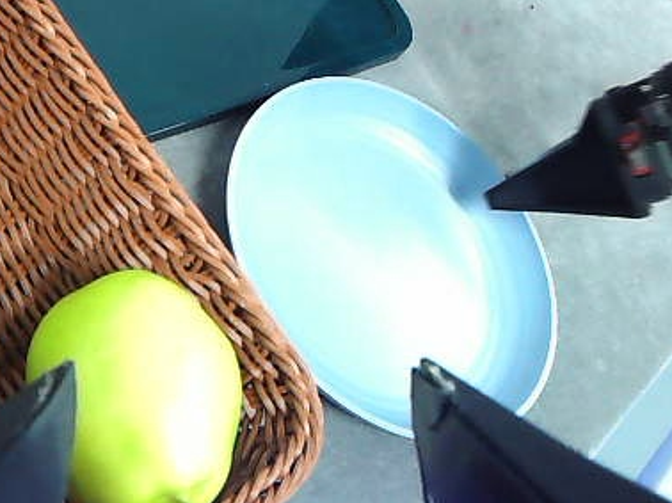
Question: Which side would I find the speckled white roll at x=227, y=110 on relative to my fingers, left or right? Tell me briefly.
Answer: I can't spot any speckled white roll.

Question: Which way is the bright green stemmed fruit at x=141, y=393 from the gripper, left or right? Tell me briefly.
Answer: From what I can see, left.

